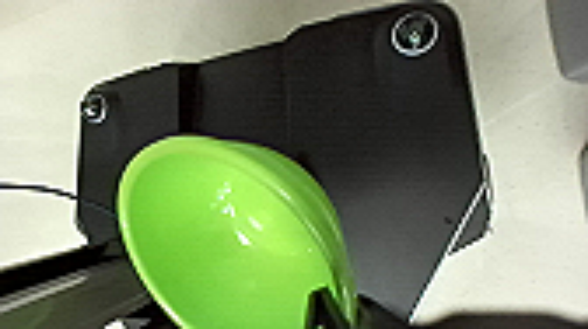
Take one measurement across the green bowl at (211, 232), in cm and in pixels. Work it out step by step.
Real size ≈ 11.3 cm
Edge pixels: (120, 232), (341, 232)
Apparent size = 341 − 120 = 221 px
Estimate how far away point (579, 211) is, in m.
0.577
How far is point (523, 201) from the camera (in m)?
0.604
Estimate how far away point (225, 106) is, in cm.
53.0
